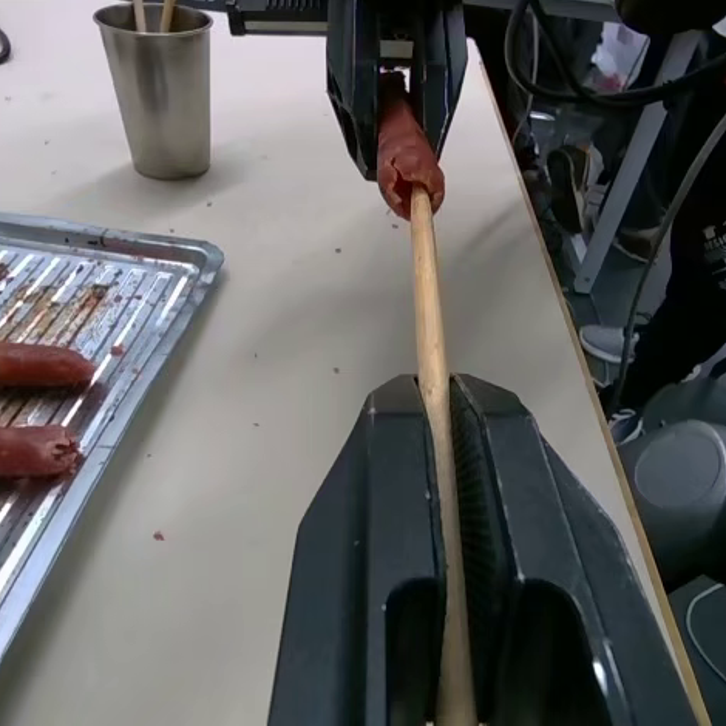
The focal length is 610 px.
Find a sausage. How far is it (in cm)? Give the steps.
Location: (407, 158)
Endpoints: (378, 154), (425, 135)
Size in the image = sqrt((425 - 378)^2 + (154 - 135)^2) = 51 px
Real size ≈ 1.3 cm
Depth = focal length * real size / size in the image = 610 * 1.3 / 51 = 15.5 cm
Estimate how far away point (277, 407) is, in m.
0.237
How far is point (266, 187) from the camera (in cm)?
37.6
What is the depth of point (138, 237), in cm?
30.1
